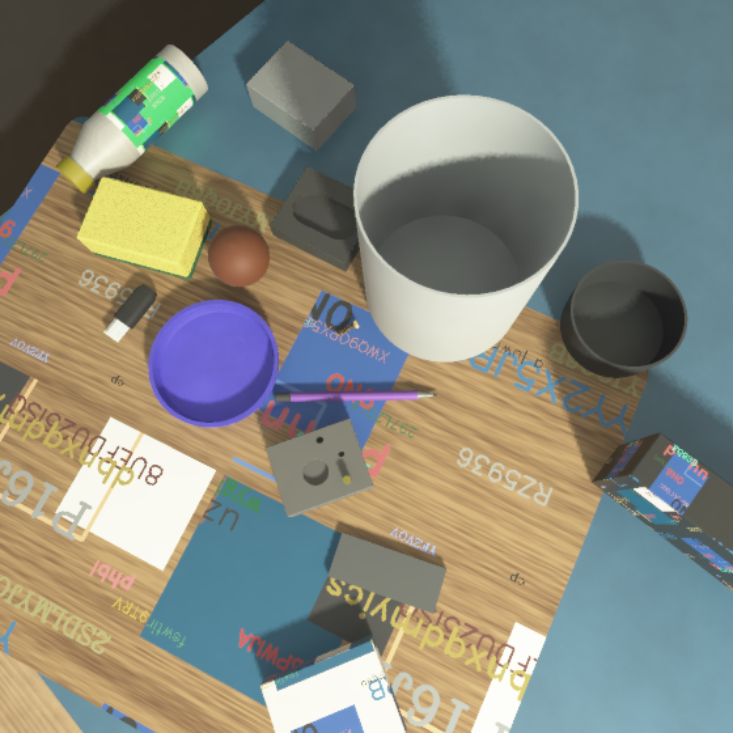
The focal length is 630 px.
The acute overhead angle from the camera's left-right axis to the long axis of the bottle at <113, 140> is 49 deg.
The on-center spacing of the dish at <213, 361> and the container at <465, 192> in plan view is 19 centimeters.
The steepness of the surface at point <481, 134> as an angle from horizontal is 89 deg.
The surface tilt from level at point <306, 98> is 0 deg.
